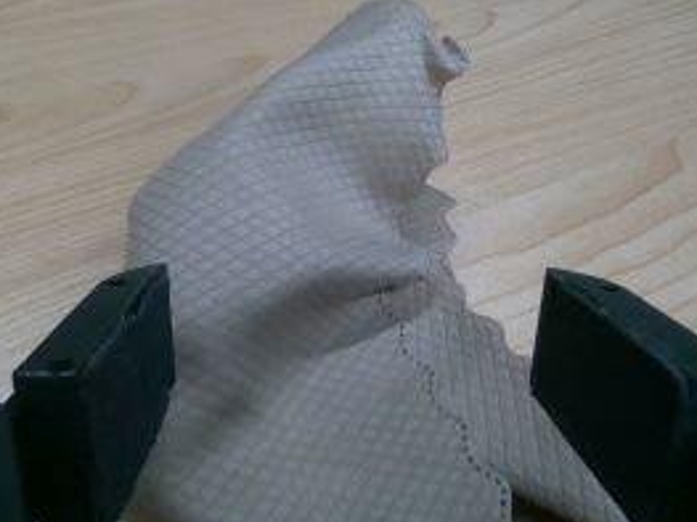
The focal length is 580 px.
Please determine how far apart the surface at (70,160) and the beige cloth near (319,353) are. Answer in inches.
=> They're about 4.0 inches apart.
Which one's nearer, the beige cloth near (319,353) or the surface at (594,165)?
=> Going with the beige cloth near (319,353).
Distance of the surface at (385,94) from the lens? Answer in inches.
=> It's roughly 6.4 inches from the lens.
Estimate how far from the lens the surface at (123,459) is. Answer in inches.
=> The camera is 2.8 inches from the surface at (123,459).
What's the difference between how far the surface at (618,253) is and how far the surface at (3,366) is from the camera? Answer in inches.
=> It's 2.6 inches farther away.
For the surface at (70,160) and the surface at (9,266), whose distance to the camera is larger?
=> The surface at (70,160) is the more distant one.
